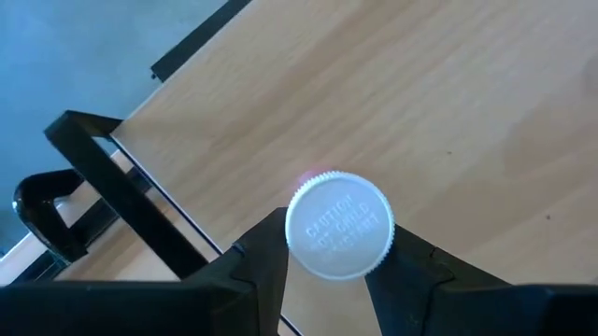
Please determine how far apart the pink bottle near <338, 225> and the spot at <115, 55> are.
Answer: 127.0 centimeters
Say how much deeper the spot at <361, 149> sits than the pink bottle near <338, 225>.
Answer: 5.4 centimeters
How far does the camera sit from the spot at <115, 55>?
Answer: 106.7 centimeters
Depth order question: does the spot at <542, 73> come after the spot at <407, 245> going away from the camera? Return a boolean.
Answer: true
